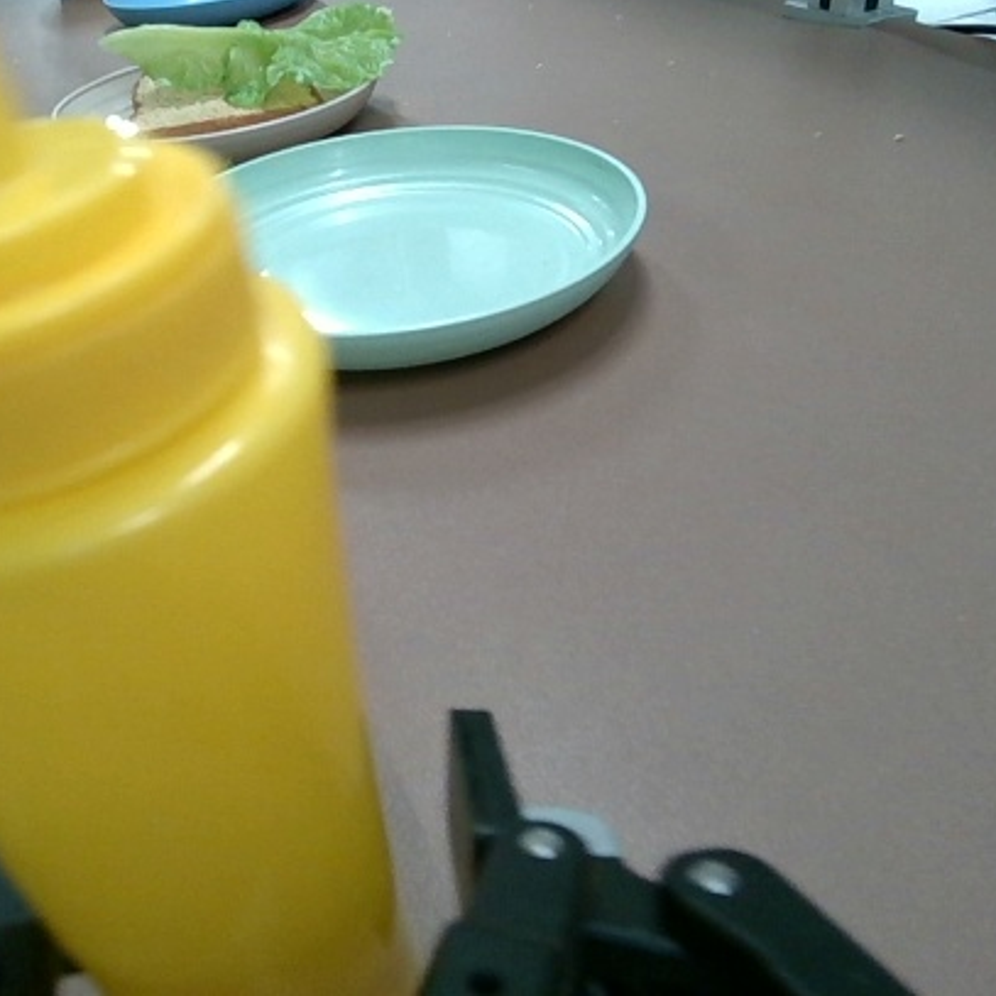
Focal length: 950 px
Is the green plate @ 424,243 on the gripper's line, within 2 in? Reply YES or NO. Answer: NO.
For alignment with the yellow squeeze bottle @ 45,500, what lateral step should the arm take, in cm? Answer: 1.0 cm to the left.
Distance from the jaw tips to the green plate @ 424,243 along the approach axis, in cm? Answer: 24.2 cm.
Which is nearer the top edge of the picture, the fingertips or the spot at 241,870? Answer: The fingertips.
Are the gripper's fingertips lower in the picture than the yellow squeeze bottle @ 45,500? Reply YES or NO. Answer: YES.
